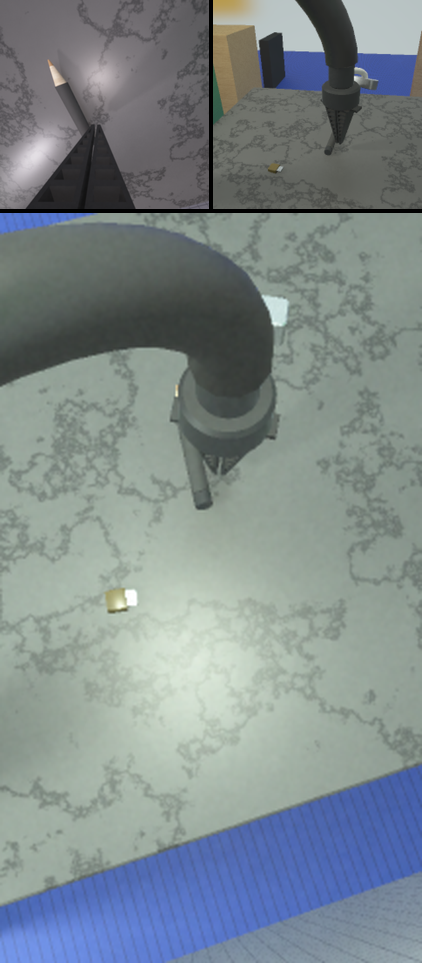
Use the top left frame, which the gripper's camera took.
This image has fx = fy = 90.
nearer item, the spot at pixel column 158, row 2 vs the spot at pixel column 168, row 128	the spot at pixel column 158, row 2
depth of the spot at pixel column 66, row 89	5 inches
the spot at pixel column 6, row 5 or the spot at pixel column 11, row 122 farther away	the spot at pixel column 11, row 122
